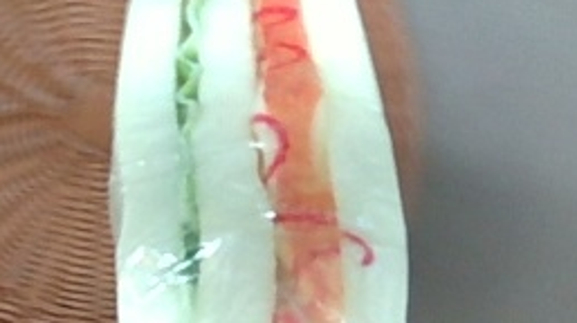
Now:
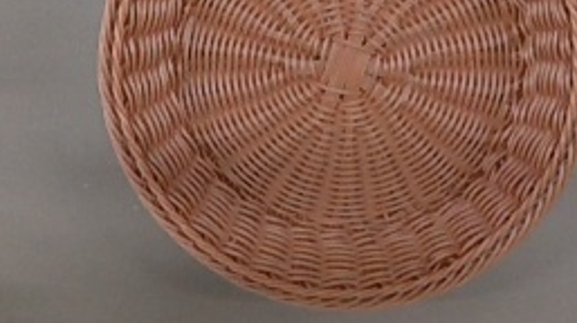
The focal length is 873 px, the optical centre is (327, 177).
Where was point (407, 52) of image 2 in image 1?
hidden
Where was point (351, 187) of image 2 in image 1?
[78, 270]
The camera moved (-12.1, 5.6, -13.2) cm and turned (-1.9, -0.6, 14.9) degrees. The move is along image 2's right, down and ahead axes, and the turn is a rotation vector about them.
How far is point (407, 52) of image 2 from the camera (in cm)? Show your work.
Same point in image 1: hidden, so can't triangulate
Depth ≈ 54.8 cm
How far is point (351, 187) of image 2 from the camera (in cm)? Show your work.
Same point in image 1: (78, 270)
Lens distortion: small
Corrected for the turn = (78, 270) rotated by (1.9, 0.6, -14.9) degrees = (117, 300)
Parallax in x = 117 - 351 = -234 px
Pixels from centre = 117 - 327 = -210 px
Depth = (focal length * move right - pixels from centre * move ahead) / parallax = (873 * (-12.1) - (-210) * (-13.2)) / (-234) = (-10563.3 - 2772) / (-234) = -13335.3 / (-234) = 57.0 cm
